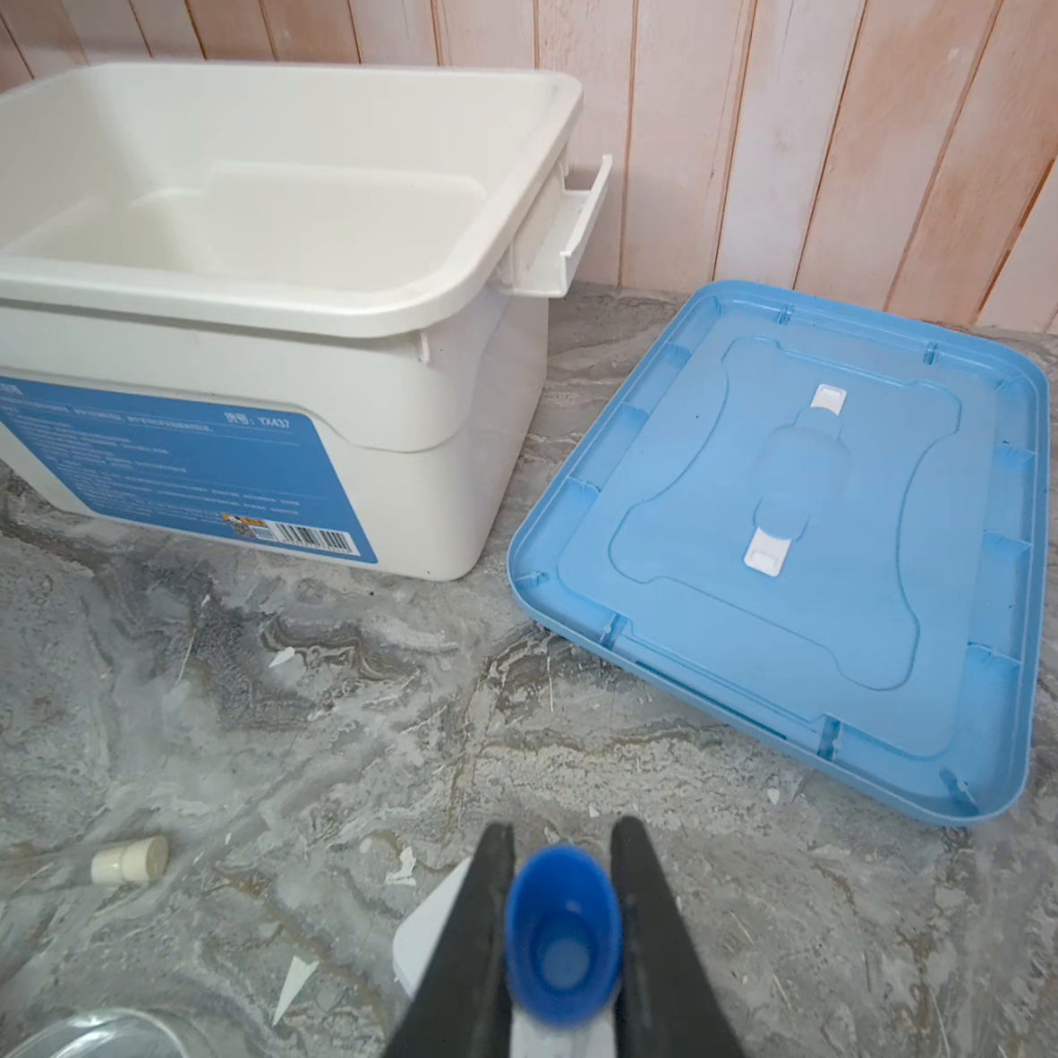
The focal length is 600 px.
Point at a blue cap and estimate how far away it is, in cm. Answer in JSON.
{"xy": [562, 907], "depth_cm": 7.3}
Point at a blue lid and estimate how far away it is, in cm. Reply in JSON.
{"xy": [783, 537], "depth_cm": 33.1}
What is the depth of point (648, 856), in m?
0.083
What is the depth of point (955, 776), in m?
0.247
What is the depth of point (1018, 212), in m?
0.413
